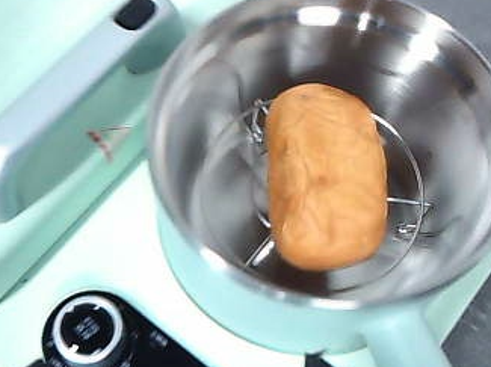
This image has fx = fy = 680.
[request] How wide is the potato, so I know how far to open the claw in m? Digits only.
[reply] 0.049
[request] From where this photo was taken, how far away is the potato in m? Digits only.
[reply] 0.286
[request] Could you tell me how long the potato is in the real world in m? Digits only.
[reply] 0.085
